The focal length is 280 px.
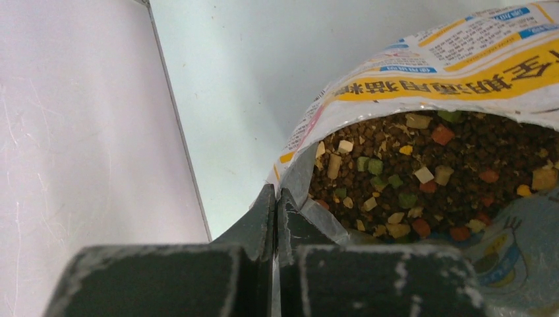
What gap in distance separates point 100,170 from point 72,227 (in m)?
0.09

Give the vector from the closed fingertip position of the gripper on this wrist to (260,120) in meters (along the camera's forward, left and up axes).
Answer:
(0.315, 0.032, 0.081)

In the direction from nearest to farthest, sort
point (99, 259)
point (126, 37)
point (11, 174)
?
point (99, 259) < point (11, 174) < point (126, 37)

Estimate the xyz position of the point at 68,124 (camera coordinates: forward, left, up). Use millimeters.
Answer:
(395, 300, 49)

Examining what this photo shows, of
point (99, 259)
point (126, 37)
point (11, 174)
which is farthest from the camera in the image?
point (126, 37)

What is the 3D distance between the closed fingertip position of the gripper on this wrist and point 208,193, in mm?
396

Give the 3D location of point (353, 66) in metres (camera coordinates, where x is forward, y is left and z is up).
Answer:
(0.400, -0.101, 0.131)

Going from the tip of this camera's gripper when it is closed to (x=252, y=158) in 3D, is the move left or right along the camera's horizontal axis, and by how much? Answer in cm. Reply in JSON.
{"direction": "left", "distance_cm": 4.7}

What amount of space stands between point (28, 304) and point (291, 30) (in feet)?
1.57

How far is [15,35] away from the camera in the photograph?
14.29 inches

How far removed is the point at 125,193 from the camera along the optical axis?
44.8 cm

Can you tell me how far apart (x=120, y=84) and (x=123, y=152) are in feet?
0.40

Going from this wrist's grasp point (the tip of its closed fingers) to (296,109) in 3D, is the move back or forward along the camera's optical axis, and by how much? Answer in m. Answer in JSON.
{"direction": "forward", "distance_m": 0.289}

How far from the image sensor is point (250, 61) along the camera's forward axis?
1.516 ft

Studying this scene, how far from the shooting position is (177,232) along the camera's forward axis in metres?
0.52

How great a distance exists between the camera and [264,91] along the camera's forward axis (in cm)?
45.7

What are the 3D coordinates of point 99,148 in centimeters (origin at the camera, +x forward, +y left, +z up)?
(42.6, 27.7, 1.6)

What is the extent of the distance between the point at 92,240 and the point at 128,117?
0.681 ft

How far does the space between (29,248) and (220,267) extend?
42.0 centimetres

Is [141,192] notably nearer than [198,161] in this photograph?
Yes

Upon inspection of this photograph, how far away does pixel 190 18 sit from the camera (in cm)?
50.2

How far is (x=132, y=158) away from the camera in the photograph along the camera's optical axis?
47.4 centimetres

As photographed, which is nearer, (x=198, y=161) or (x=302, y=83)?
(x=302, y=83)

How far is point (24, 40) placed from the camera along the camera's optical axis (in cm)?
37.1

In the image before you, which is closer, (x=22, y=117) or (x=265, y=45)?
(x=22, y=117)

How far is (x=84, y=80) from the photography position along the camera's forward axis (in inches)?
16.86

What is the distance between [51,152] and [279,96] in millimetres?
322
